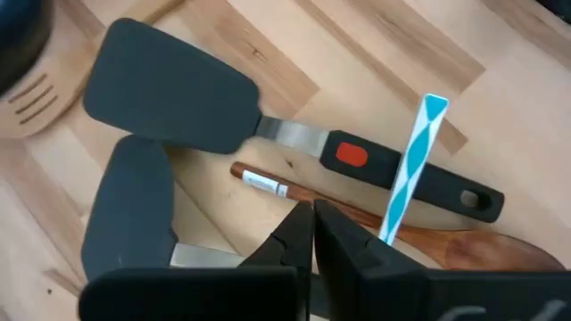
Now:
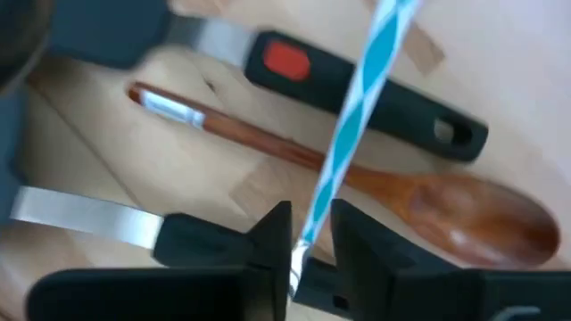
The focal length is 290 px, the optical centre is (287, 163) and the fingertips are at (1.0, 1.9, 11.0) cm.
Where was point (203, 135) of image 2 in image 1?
[285, 200]
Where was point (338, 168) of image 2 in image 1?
[392, 227]
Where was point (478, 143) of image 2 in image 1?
[497, 207]
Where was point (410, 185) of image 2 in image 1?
[446, 239]
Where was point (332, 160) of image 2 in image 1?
[387, 222]
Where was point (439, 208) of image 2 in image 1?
[469, 256]
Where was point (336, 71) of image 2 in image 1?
[388, 159]
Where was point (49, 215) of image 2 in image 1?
[190, 262]
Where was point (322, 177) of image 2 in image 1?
[380, 234]
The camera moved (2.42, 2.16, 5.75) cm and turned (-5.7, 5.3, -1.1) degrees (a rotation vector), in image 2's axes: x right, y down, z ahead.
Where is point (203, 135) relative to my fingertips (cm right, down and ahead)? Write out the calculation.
Same point in image 1: (285, 200)
Lens distortion: small
Corrected for the turn = (285, 200) rotated by (5.7, -5.3, 1.1) degrees = (258, 171)
Shift in x = 258 - 203 = 55 px
Pixels from centre = 258 - 287 = -29 px
Depth = (focal length × move right - pixels from centre × move ahead) / shift = (290 × 2.42 - (-29) × 5.75) / 55 = (701.8 - (-166.75)) / 55 = 868.55 / 55 = 15.8 cm
Right of the camera = (x - centre x) × depth / focal length = (203 - 287) × 15.8 / 290 = -4.6 cm
Down from the camera = (y - centre y) × depth / focal length = (135 - 163) × 15.8 / 290 = -1.5 cm
Offset = (right, down, depth) - fingertips = (-4.6, -1.5, 15.8) - (1.0, 1.9, 11.0) = (-5.6, -3.4, 4.8) cm
Between the fingers? no
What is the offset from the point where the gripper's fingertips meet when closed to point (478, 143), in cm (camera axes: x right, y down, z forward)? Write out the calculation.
Same point in image 1: (497, 207)
Lens distortion: small
Corrected for the turn = (497, 207) rotated by (5.7, -5.3, 1.1) degrees = (456, 180)
Shift in y = 180 - 143 = 37 px
Pixels from centre = 180 - 163 = 17 px
Depth = (focal length × move down - pixels from centre × move ahead) / shift = (290 × 2.16 - 17 × 5.75) / 37 = (626.4 - 97.75) / 37 = 528.65 / 37 = 14.3 cm
Right of the camera = (x - centre x) × depth / focal length = (478 - 287) × 14.3 / 290 = 9.4 cm
Down from the camera = (y - centre y) × depth / focal length = (143 - 163) × 14.3 / 290 = -1.0 cm
Offset = (right, down, depth) - fingertips = (9.4, -1.0, 14.3) - (1.0, 1.9, 11.0) = (8.4, -2.9, 3.3) cm
Between the fingers? no
